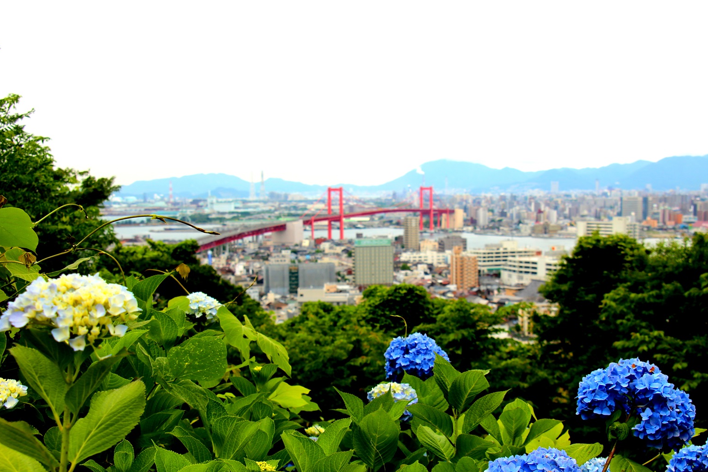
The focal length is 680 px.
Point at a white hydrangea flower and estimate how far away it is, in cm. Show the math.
Pixel: (72, 308)
Opposite edges: (6, 310), (141, 310)
Apparent span = 141 - 6 = 135 px
Real span: about 15.2 cm
Depth = focal length * real span / apparent span = 680 * 15.2 / 135 = 76.6 cm
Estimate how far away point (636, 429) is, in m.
0.806
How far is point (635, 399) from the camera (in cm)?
80.9
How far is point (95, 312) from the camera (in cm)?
76.4
